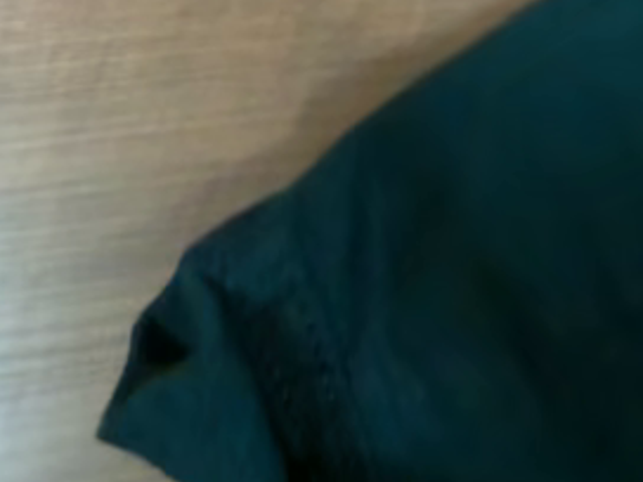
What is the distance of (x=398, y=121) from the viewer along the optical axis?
11.1 cm

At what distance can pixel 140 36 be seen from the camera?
0.107 metres

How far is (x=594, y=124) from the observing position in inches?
4.68

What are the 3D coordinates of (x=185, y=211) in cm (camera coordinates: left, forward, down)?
(1.9, 10.6, -0.4)

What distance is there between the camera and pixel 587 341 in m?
0.116

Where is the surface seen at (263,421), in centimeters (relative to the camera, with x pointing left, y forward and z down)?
(0.8, 10.2, 2.4)

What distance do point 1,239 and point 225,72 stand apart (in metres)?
0.039

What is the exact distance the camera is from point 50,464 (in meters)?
0.100

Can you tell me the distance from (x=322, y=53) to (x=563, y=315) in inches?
2.07

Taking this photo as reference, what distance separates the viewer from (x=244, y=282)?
0.342 feet

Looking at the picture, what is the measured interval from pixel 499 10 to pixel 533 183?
26mm

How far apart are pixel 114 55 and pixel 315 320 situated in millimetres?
46

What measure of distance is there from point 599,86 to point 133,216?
7.3 centimetres

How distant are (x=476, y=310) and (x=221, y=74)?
5.0 cm

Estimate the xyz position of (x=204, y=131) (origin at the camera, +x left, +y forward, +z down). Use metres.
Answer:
(0.017, 0.107, -0.016)

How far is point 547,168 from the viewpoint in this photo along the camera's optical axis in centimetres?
11.7

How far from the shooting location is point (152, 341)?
10.3cm

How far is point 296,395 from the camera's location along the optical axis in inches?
4.12
